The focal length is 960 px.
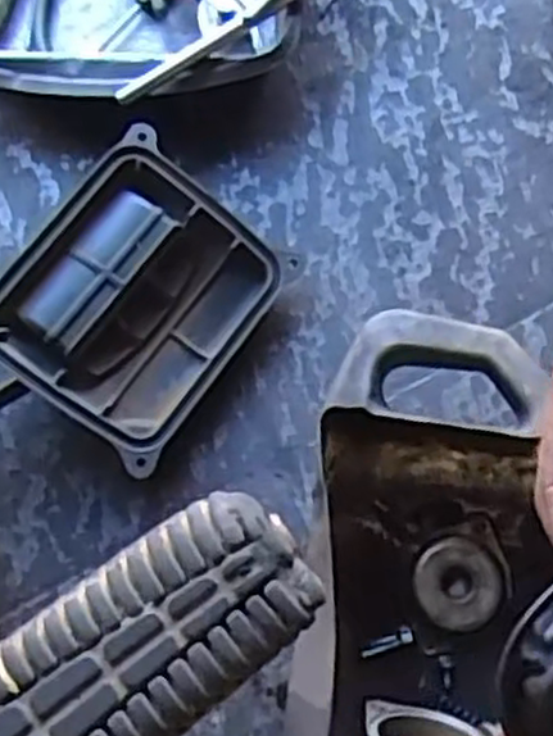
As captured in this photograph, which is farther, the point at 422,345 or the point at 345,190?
the point at 345,190

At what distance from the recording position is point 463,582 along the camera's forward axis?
50.0 cm

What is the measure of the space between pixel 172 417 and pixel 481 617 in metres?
0.196

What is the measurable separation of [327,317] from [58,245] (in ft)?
0.519

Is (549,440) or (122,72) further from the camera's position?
(122,72)

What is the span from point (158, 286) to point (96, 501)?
0.413ft

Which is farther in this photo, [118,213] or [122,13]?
[122,13]

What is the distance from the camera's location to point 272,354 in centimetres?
56.0

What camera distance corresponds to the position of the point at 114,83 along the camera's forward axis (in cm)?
57.1

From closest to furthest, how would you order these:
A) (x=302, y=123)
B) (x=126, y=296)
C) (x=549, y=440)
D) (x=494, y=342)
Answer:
(x=549, y=440), (x=494, y=342), (x=126, y=296), (x=302, y=123)

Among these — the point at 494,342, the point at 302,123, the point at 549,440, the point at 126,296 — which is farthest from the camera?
the point at 302,123

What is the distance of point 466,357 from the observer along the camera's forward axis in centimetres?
47.8

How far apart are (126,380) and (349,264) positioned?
0.147m

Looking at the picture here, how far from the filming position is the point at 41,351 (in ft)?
1.746

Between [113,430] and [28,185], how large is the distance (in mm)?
181

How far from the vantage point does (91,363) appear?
0.540 m

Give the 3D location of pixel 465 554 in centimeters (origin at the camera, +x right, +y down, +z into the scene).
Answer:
(9.9, 9.7, 50.4)

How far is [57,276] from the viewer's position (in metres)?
0.535

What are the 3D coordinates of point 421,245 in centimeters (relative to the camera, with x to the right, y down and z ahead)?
(8.8, -7.4, 56.8)

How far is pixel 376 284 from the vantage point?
56.6 centimetres

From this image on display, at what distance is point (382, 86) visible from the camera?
23.58 inches

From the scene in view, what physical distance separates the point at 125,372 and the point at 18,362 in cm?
5.8

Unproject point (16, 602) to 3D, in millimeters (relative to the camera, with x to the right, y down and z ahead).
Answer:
(-140, 125, 536)
